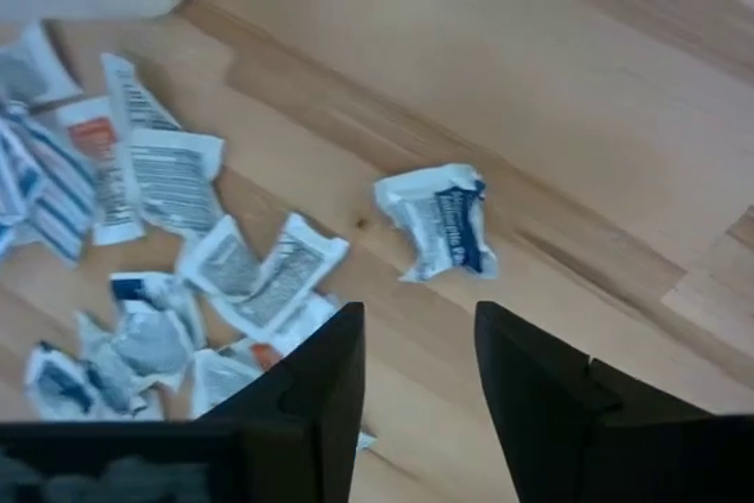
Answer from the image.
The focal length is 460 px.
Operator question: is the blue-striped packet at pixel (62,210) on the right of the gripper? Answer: Nope.
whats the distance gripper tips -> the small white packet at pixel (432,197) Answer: 7.1 cm.
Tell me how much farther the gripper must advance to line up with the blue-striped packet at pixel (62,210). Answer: 10.2 cm.
